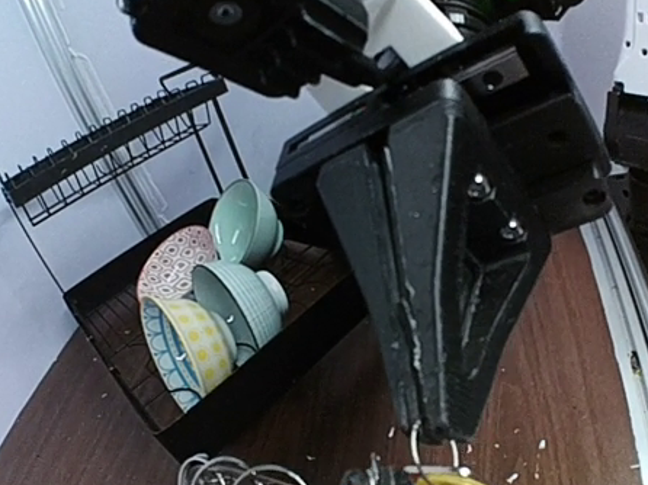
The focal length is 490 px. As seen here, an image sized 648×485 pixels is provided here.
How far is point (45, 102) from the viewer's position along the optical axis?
0.692 metres

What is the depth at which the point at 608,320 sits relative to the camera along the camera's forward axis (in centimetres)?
35.9

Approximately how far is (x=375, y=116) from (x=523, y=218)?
0.052 metres

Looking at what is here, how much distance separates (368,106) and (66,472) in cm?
50.7

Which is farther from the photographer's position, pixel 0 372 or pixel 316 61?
pixel 0 372

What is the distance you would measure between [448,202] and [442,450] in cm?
27.9

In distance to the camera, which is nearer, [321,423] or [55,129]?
[321,423]

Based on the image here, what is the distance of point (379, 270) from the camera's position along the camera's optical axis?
0.116 metres

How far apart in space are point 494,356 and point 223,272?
32.2 cm

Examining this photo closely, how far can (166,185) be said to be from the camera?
32.63 inches

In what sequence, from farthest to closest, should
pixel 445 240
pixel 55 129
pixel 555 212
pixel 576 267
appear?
pixel 55 129 > pixel 576 267 > pixel 555 212 > pixel 445 240

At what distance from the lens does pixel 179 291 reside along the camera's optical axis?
22.33 inches

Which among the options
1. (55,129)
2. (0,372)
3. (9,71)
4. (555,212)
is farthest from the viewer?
(55,129)

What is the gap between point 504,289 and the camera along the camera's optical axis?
12.9 centimetres

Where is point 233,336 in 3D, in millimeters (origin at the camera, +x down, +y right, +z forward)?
(81, -80, 418)

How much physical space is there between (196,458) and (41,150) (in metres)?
0.569

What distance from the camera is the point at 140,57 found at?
0.694 metres

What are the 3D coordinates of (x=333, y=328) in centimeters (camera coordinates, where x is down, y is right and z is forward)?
(7.4, 0.8, 41.7)

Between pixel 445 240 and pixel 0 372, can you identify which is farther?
pixel 0 372

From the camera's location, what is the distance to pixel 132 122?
1.505 ft

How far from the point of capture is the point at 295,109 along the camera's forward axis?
0.682m

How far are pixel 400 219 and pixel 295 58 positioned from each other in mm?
45

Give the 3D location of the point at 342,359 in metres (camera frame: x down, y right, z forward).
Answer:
(0.109, 0.016, 0.446)
